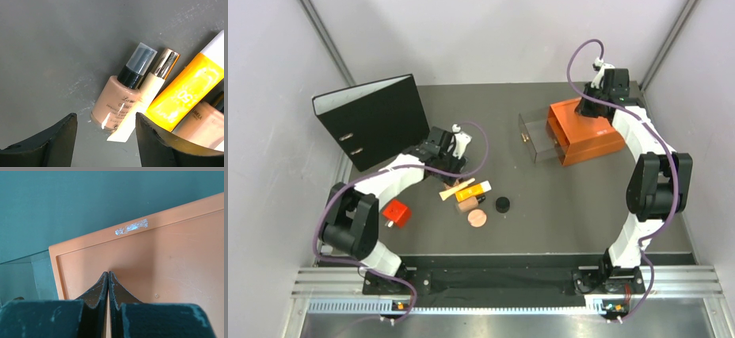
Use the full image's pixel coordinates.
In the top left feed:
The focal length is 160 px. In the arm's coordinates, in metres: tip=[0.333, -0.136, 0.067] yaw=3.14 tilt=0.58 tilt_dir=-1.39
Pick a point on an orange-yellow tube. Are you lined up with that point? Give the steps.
Orange-yellow tube: pixel (187, 95)
Spot straight below the gripper: (108, 107)
Offset right in the picture ≈ 0.081 m
Offset up in the picture ≈ 0.011 m
Picture right, in the arm's axes = (cos(yaw), sin(yaw)) = (cos(3.14), sin(3.14)) = (-1.000, 0.002)
Picture up, in the arm's axes = (-sin(yaw), cos(yaw)) = (-0.002, -1.000)
Move = offset right × picture right + offset up × picture up = 0.081 × (-1.000, 0.002) + 0.011 × (-0.002, -1.000) = (-0.081, -0.011) m
Target = tip + move = (0.333, -0.136) + (-0.081, -0.011) = (0.252, -0.147) m
Distance to move = √((-0.081)² + (-0.011)²) = 0.082 m
Lined up (within 0.02 m)? 0.082 ≥ 0.02, so no
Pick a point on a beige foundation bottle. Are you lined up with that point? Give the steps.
Beige foundation bottle: pixel (120, 103)
Spot straight below the gripper: (108, 107)
Offset right in the picture ≈ 0.012 m
Offset up in the picture ≈ 0.005 m
Picture right, in the arm's axes = (cos(yaw), sin(yaw)) = (cos(3.14), sin(3.14)) = (-1.000, 0.002)
Picture up, in the arm's axes = (-sin(yaw), cos(yaw)) = (-0.002, -1.000)
Move = offset right × picture right + offset up × picture up = 0.012 × (-1.000, 0.002) + 0.005 × (-0.002, -1.000) = (-0.012, -0.005) m
Target = tip + move = (0.333, -0.136) + (-0.012, -0.005) = (0.321, -0.141) m
Distance to move = √((-0.012)² + (-0.005)²) = 0.013 m
Lined up (within 0.02 m)? 0.013 < 0.02, so yes
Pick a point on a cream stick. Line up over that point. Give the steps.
Cream stick: pixel (152, 84)
Spot straight below the gripper: (108, 107)
Offset right in the picture ≈ 0.046 m
Offset up in the picture ≈ 0.023 m
Picture right, in the arm's axes = (cos(yaw), sin(yaw)) = (cos(3.14), sin(3.14)) = (-1.000, 0.002)
Picture up, in the arm's axes = (-sin(yaw), cos(yaw)) = (-0.002, -1.000)
Move = offset right × picture right + offset up × picture up = 0.046 × (-1.000, 0.002) + 0.023 × (-0.002, -1.000) = (-0.046, -0.023) m
Target = tip + move = (0.333, -0.136) + (-0.046, -0.023) = (0.287, -0.159) m
Distance to move = √((-0.046)² + (-0.023)²) = 0.051 m
Already lined up (within 0.02 m)? 0.051 ≥ 0.02, so no
